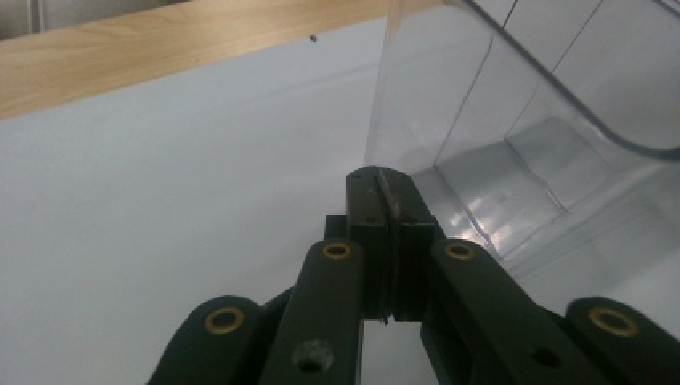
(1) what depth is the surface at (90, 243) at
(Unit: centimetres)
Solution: Somewhere near 13.9 cm.
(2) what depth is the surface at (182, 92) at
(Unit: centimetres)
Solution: Somewhere near 18.4 cm.
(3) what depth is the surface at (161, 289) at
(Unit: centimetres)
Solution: Somewhere near 13.1 cm.
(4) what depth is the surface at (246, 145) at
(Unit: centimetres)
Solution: Somewhere near 16.8 cm.
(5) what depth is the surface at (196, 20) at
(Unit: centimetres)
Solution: Somewhere near 24.8 cm.
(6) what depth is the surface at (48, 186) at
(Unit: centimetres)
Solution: Somewhere near 15.1 cm.
